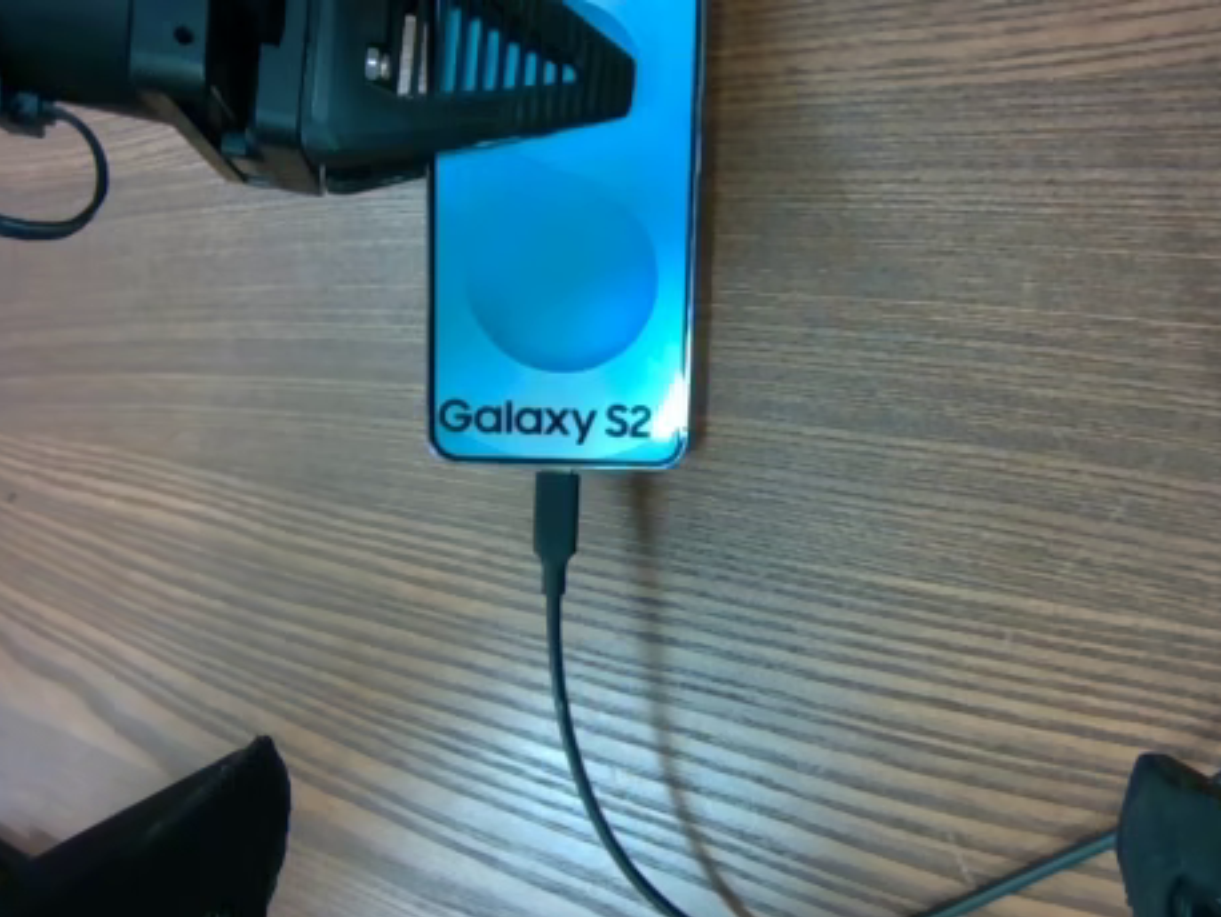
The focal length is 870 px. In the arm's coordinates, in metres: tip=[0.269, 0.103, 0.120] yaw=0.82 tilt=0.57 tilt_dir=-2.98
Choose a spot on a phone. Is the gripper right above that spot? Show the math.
Phone: pixel (566, 209)
Going straight down, the gripper lands at: (948, 576)
Error right in the picture ≈ -0.090 m
Error up in the picture ≈ 0.090 m
Picture right, in the arm's axes = (cos(yaw), sin(yaw)) = (cos(0.82), sin(0.82)) = (0.682, 0.731)
Picture up, in the arm's axes = (-sin(yaw), cos(yaw)) = (-0.731, 0.682)
Move = error right × picture right + error up × picture up = -0.090 × (0.682, 0.731) + 0.090 × (-0.731, 0.682) = (-0.127, -0.004) m
Target = tip + move = (0.269, 0.103) + (-0.127, -0.004) = (0.142, 0.099) m
Distance to move = √((-0.127)² + (-0.004)²) = 0.127 m
Lined up (within 0.02 m)? 0.127 ≥ 0.02, so no
